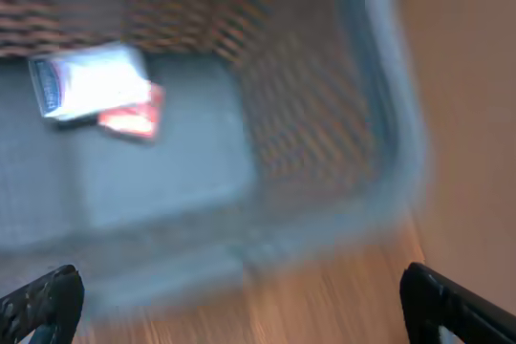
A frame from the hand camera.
Lateral offset, tool tip to the red packet, in m? left by 0.147
Where along the depth axis is the red packet, counting from the camera, in m? Leave out the unit. 0.412
